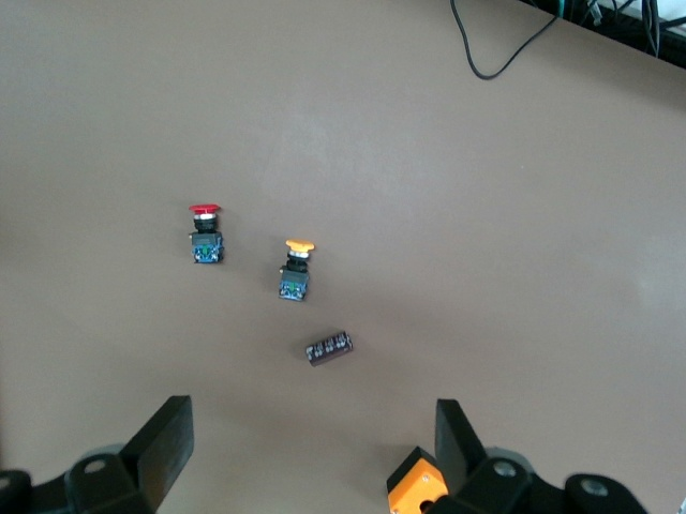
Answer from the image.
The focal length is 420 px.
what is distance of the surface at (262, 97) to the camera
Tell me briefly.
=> Roughly 0.56 m.
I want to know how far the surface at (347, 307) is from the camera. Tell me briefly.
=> Somewhere near 0.59 m.
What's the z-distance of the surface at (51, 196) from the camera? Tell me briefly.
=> 0.58 m from the camera.
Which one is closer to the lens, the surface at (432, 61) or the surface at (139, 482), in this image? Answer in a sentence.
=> It looks like the surface at (139, 482) is nearer.
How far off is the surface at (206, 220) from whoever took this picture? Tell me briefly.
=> 0.55 m or so.
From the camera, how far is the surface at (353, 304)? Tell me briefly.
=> Roughly 0.59 m from the viewpoint.
